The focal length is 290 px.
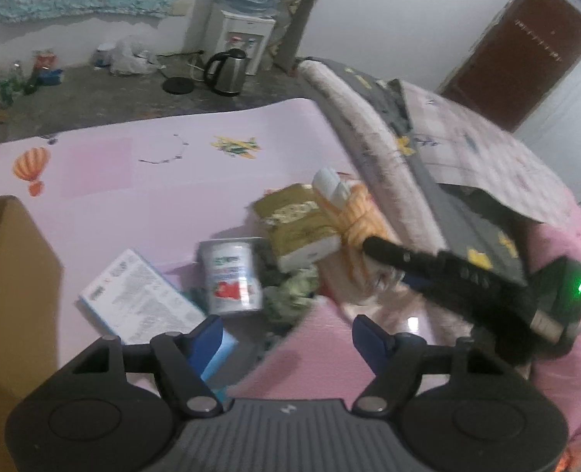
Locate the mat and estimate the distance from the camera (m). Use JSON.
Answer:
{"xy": [130, 206], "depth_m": 0.280}

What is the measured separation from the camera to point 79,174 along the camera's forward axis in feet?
0.899

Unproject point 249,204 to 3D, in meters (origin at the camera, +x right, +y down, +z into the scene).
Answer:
(-0.048, -0.037, 0.335)

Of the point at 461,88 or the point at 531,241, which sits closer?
the point at 531,241

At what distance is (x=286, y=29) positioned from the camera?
1.263m

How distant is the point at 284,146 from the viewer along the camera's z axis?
0.402 metres

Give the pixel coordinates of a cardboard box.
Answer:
(10, 267)

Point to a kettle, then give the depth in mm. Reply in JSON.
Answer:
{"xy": [227, 73], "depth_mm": 1124}

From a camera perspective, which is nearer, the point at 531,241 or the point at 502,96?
the point at 531,241

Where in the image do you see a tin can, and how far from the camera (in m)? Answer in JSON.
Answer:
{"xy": [232, 277], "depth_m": 0.230}

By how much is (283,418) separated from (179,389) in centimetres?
2.9

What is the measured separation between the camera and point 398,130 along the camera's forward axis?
45.2 cm

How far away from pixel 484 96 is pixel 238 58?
212.6 cm

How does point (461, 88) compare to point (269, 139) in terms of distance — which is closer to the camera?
point (269, 139)

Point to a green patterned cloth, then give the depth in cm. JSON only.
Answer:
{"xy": [290, 292], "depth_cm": 21.9}

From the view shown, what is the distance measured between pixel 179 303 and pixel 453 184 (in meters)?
0.454

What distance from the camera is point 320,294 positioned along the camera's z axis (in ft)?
0.847

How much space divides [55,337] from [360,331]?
0.815 ft

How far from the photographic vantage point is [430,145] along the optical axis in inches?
18.54

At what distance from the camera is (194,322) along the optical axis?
0.225m

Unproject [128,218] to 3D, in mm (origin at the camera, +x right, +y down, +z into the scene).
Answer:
(-171, -21, 272)

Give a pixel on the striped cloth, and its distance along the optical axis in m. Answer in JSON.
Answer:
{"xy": [355, 217], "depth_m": 0.236}

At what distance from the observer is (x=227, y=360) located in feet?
0.755
